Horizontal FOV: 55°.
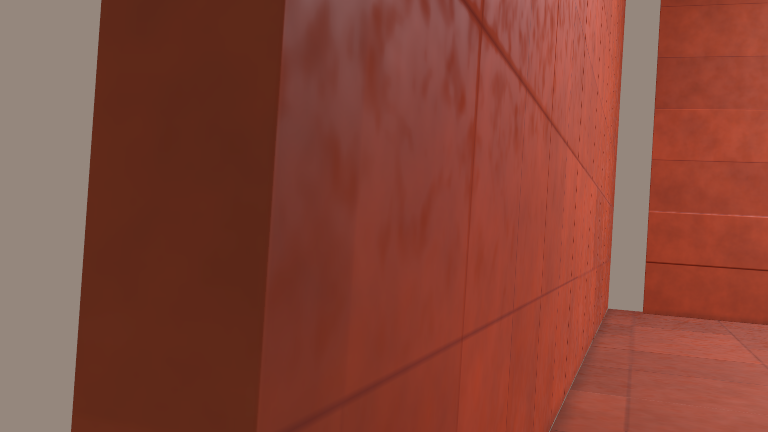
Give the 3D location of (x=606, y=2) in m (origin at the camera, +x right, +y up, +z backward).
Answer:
(0.787, 0.755, -2.605)

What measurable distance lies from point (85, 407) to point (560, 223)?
126.6 centimetres

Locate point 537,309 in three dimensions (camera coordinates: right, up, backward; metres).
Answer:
(0.256, -0.156, -1.229)

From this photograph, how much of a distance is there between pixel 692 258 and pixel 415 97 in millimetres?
4105

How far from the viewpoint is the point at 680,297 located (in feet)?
13.877

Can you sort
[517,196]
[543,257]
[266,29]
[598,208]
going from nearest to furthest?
1. [266,29]
2. [517,196]
3. [543,257]
4. [598,208]

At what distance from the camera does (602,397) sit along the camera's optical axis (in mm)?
1897

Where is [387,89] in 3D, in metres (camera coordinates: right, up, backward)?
(0.002, 0.079, -0.459)

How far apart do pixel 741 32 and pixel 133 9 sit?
4.488 m

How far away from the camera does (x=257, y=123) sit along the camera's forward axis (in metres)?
0.326

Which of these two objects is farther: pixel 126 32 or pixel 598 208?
pixel 598 208

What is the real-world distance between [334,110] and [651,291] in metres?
4.236

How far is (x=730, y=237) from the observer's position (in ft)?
13.636

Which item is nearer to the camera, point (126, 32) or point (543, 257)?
point (126, 32)

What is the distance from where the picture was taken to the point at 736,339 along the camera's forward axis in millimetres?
3323

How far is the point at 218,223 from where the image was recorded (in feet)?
1.085

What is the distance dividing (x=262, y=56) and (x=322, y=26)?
0.049 m

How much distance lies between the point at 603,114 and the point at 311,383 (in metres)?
2.640

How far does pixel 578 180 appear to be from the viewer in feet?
6.161

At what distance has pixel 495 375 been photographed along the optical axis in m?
0.882

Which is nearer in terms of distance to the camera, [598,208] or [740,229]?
[598,208]

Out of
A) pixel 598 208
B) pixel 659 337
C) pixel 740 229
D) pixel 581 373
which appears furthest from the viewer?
pixel 740 229

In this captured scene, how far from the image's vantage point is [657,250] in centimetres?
428.0
